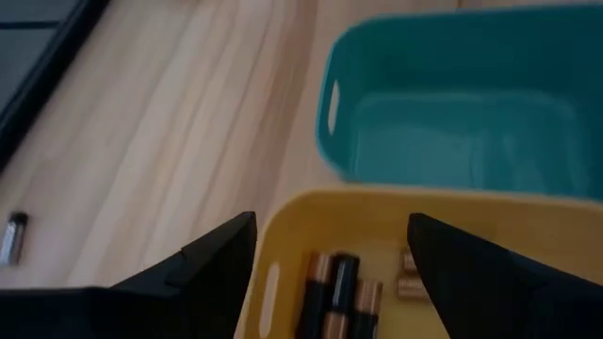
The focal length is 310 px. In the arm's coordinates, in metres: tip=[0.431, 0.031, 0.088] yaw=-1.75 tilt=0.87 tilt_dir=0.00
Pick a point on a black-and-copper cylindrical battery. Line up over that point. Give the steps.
Black-and-copper cylindrical battery: pixel (318, 288)
Where the gripper would land: (347, 264)
Offset right in the picture ≈ -0.016 m
Offset up in the picture ≈ -0.012 m
Picture right, in the arm's axes = (cos(yaw), sin(yaw)) = (cos(-1.75), sin(-1.75)) = (-0.178, -0.984)
Picture up, in the arm's axes = (-sin(yaw), cos(yaw)) = (0.984, -0.178)
Move = offset right × picture right + offset up × picture up = -0.016 × (-0.178, -0.984) + (-0.012) × (0.984, -0.178) = (-0.009, 0.018) m
New position = tip + move = (0.431, 0.031) + (-0.009, 0.018) = (0.422, 0.049) m
Distance to move = √((-0.009)² + 0.018²) = 0.02012 m
Lined up before the move (within 0.02 m)? 0.02012 ≥ 0.02, so no
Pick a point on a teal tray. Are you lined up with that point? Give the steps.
Teal tray: pixel (465, 109)
Where the gripper would land: (347, 264)
Offset right in the picture ≈ 0.085 m
Offset up in the picture ≈ 0.098 m
Picture right, in the arm's axes = (cos(yaw), sin(yaw)) = (cos(-1.75), sin(-1.75)) = (-0.178, -0.984)
Picture up, in the arm's axes = (-sin(yaw), cos(yaw)) = (0.984, -0.178)
Move = offset right × picture right + offset up × picture up = 0.085 × (-0.178, -0.984) + 0.098 × (0.984, -0.178) = (0.081, -0.101) m
New position = tip + move = (0.431, 0.031) + (0.081, -0.101) = (0.512, -0.070) m
Distance to move = √(0.081² + (-0.101)²) = 0.129 m
Lined up (within 0.02 m)? 0.129 ≥ 0.02, so no
